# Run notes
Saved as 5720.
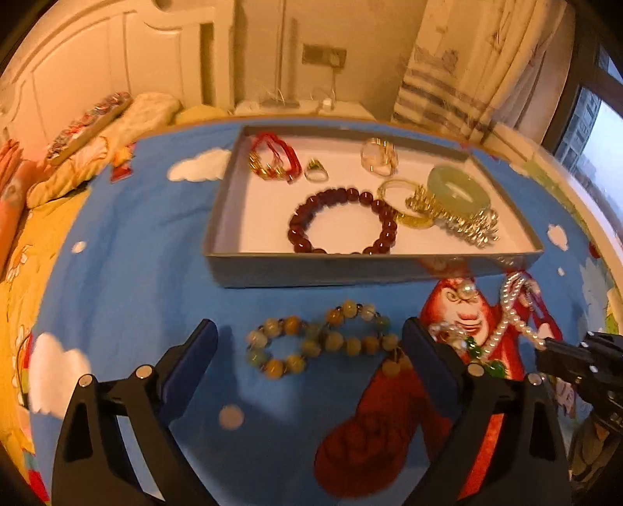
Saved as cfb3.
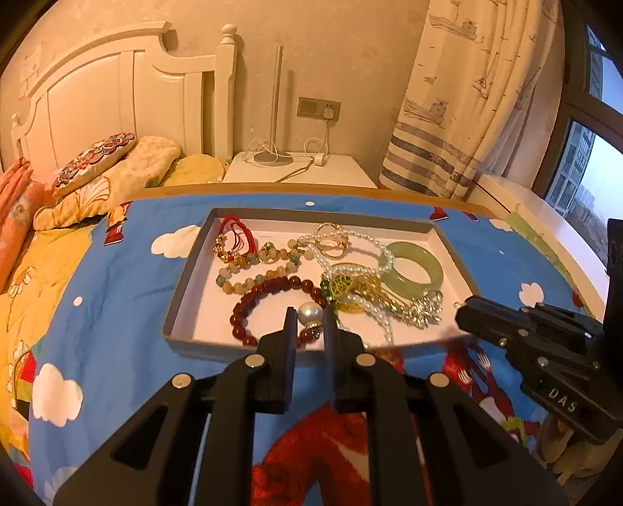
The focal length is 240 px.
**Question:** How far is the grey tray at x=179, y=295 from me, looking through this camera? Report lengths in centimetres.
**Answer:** 17.3 cm

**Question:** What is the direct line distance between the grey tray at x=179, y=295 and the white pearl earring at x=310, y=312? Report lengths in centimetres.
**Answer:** 11.6 cm

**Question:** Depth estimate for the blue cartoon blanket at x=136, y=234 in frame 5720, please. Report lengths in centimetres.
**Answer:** 15.2 cm

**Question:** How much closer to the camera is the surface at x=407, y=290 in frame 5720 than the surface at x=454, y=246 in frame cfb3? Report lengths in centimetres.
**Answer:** 17.0 cm

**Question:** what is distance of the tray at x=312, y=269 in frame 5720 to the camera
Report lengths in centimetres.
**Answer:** 12.7 cm

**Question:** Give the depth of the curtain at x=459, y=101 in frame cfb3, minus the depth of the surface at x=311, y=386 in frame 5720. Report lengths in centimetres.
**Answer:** 43.9 cm

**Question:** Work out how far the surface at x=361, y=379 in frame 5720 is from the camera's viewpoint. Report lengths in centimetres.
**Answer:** 11.2 cm

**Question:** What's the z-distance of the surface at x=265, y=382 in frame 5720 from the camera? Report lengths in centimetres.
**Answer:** 10.7 cm

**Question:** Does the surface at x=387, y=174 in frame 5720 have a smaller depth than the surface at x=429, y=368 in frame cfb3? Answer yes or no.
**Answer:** no

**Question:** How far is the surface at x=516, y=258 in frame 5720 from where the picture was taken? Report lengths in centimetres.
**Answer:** 14.7 cm

